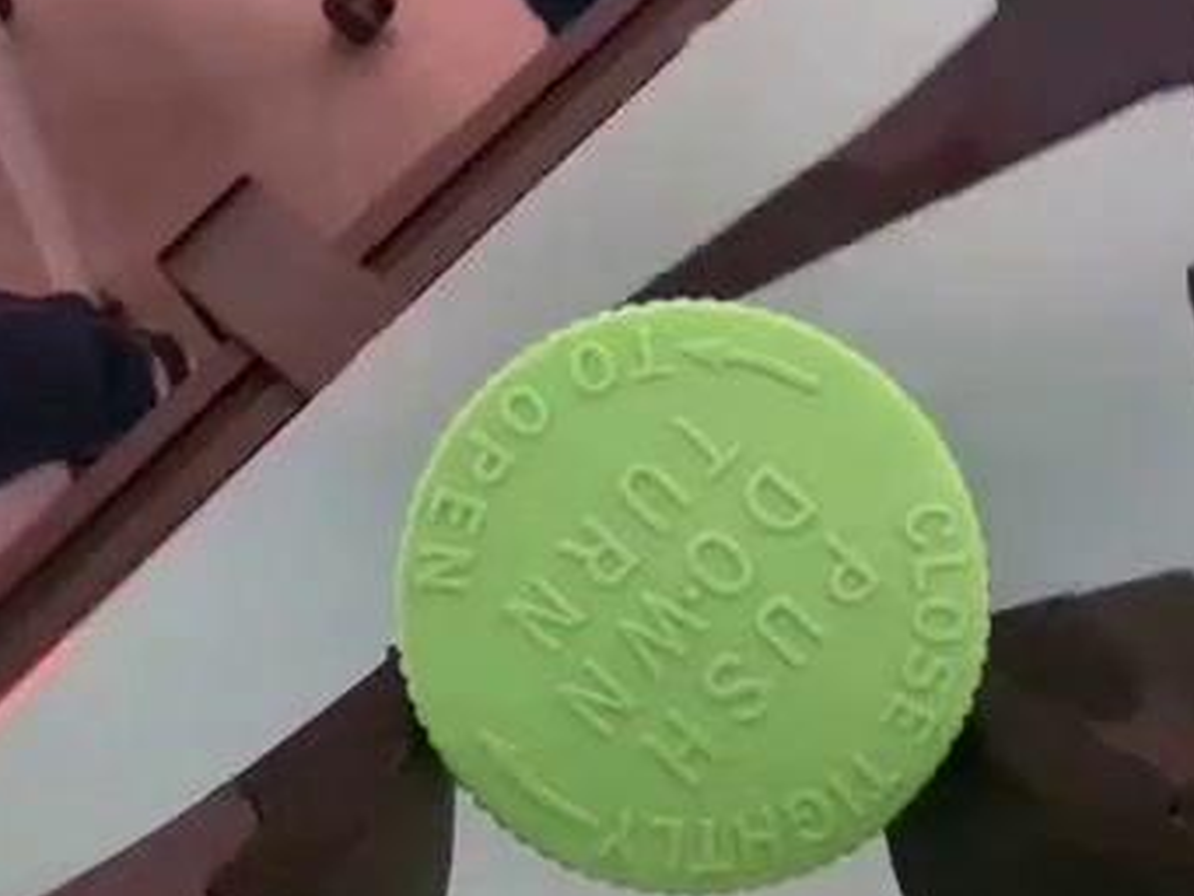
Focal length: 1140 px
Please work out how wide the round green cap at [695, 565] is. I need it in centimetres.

4.3 cm

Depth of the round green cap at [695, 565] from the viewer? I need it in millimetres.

82 mm

